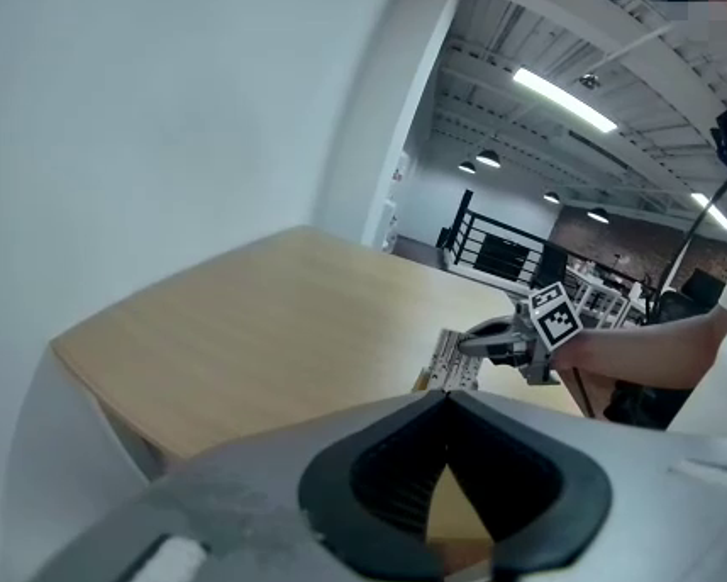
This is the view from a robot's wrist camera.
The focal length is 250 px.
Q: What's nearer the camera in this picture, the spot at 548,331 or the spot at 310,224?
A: spot at 548,331
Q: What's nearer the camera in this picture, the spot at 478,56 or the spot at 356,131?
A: spot at 356,131
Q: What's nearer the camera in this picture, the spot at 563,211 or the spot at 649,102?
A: spot at 649,102
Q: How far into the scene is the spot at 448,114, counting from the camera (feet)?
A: 10.8
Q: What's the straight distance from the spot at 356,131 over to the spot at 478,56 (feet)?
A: 8.1
